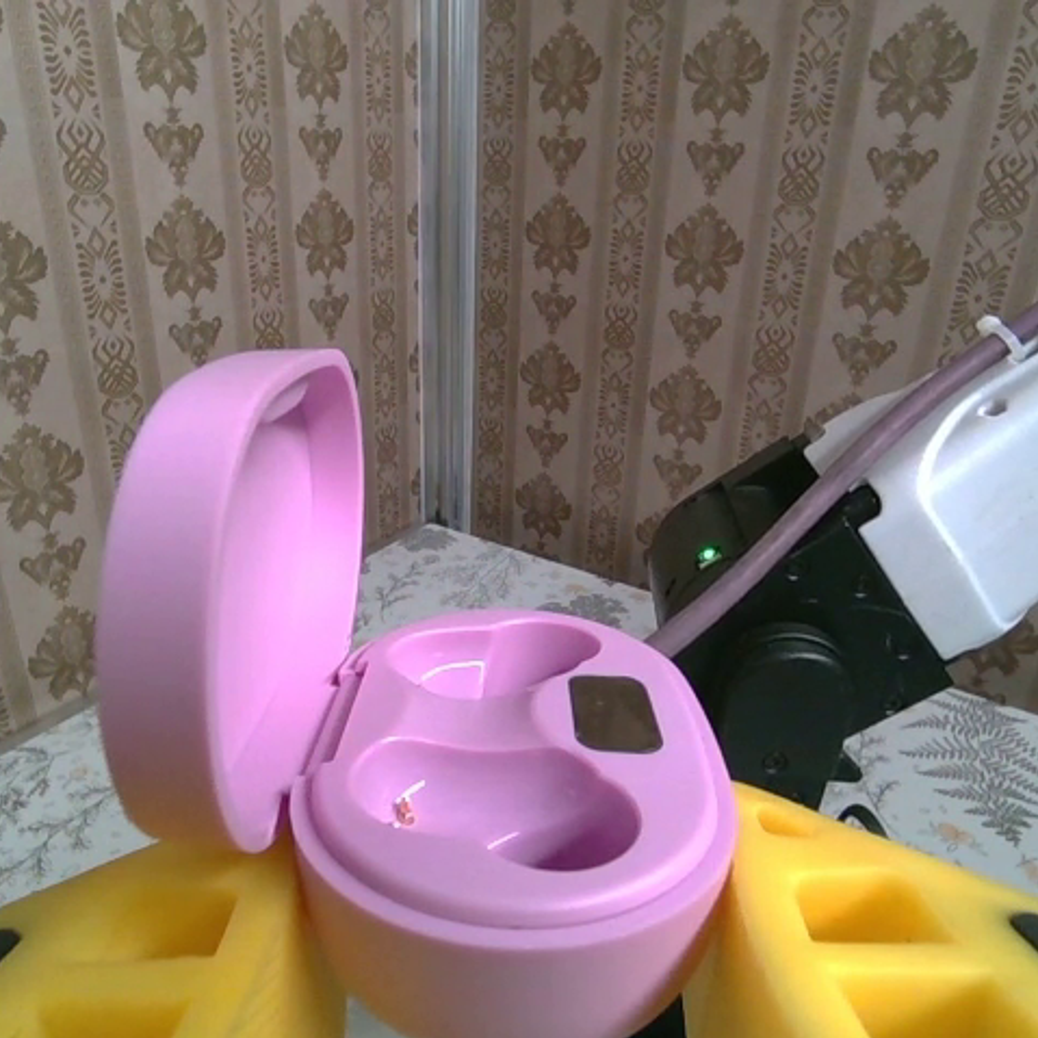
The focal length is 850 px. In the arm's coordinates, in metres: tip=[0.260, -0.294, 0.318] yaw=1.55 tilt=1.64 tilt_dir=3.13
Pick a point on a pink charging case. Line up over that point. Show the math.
Pink charging case: at (521, 802)
Where the gripper would land: (511, 830)
Error right in the picture ≈ 0.001 m
Error up in the picture ≈ -0.011 m, ignoring height (the point only appears above the landing spot because of the viewpoint)
Picture right, in the arm's axes = (cos(yaw), sin(yaw)) = (cos(1.55), sin(1.55)) = (0.021, 1.000)
Picture up, in the arm's axes = (-sin(yaw), cos(yaw)) = (-1.000, 0.021)
Move = error right × picture right + error up × picture up = 0.001 × (0.021, 1.000) + (-0.011) × (-1.000, 0.021) = (0.011, 0.001) m
New position = tip + move = (0.260, -0.294) + (0.011, 0.001) = (0.271, -0.293) m
Length of the move = √(0.011² + 0.001²) = 0.011 m
Lined up to begin with (within 0.02 m)? 0.011 < 0.02, so yes
